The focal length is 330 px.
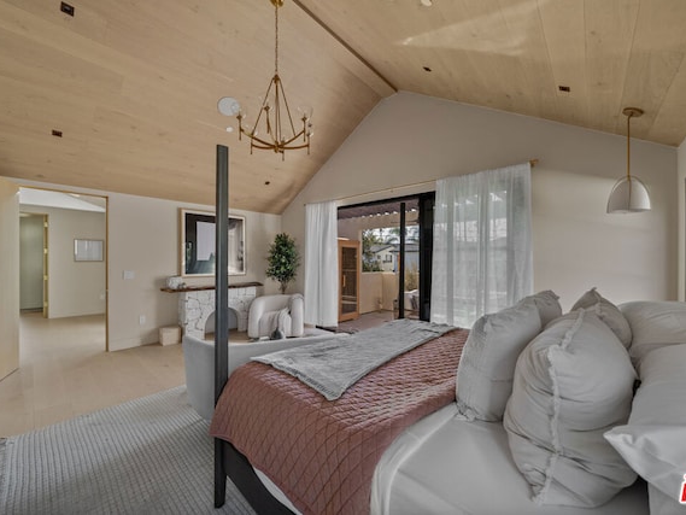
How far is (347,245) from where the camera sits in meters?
5.81

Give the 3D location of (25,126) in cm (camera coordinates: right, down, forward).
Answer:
(-305, -127, 331)

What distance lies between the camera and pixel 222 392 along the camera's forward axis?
5.92ft

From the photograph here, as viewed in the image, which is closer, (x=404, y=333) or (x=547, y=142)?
(x=404, y=333)

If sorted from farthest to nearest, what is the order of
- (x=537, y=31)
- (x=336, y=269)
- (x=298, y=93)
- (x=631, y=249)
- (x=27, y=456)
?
(x=336, y=269)
(x=298, y=93)
(x=631, y=249)
(x=27, y=456)
(x=537, y=31)

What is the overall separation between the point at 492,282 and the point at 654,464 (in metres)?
2.89

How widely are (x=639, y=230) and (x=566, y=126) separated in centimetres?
114

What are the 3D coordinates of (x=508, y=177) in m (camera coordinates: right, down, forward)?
(1.69, -0.81, 3.37)

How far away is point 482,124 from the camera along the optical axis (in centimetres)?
364

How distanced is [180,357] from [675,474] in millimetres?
4712

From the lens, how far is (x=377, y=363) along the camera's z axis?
175cm

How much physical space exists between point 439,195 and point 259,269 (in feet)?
12.1

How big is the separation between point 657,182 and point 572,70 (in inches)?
56.8

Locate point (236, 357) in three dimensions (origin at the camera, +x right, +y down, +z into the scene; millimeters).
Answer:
(-658, 624, 2103)

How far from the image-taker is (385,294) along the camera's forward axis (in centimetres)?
636

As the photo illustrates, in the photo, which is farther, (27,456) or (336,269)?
(336,269)

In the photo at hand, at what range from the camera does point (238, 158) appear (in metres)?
4.55

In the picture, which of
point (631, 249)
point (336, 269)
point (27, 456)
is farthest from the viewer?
point (336, 269)

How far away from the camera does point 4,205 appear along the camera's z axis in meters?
3.58

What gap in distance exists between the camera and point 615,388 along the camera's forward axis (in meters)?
0.89

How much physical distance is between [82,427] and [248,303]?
3.30 m

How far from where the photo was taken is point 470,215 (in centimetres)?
364
